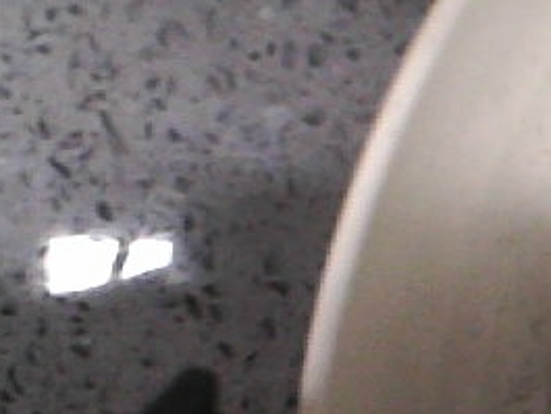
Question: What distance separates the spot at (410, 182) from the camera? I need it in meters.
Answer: 0.105 meters

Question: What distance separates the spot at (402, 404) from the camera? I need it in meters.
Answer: 0.119 meters

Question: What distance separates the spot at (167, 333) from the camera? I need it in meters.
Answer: 0.135 meters

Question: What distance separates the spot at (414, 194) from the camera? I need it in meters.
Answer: 0.107 meters

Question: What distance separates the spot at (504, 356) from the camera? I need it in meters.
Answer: 0.125 meters

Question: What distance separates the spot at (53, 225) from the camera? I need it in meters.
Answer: 0.135 meters

